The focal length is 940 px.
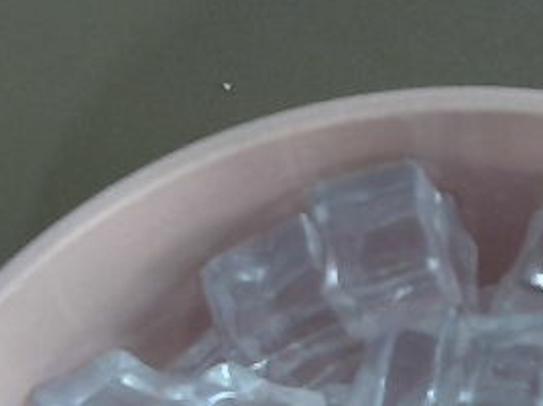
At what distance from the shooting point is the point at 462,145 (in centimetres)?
15.1

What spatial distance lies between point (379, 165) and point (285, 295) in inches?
1.28

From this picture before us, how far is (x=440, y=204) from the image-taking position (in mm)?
165

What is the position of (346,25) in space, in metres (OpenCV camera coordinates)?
(0.019, -0.044, 0.237)

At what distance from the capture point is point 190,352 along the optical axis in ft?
0.637

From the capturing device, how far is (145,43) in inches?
9.59

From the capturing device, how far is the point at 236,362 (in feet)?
0.590

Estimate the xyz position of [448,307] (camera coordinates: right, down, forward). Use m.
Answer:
(0.031, 0.018, 0.164)

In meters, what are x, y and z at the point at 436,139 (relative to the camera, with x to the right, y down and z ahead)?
(0.026, -0.010, 0.148)

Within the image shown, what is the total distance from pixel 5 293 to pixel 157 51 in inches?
4.54

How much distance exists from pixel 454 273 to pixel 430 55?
8.6cm

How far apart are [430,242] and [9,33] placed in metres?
0.136

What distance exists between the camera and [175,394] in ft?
0.555

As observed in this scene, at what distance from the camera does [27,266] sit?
0.140 metres

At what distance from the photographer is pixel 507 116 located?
13.5 centimetres

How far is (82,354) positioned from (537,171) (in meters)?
0.089

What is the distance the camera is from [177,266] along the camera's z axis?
0.581 feet

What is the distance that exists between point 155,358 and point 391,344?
2.04 inches
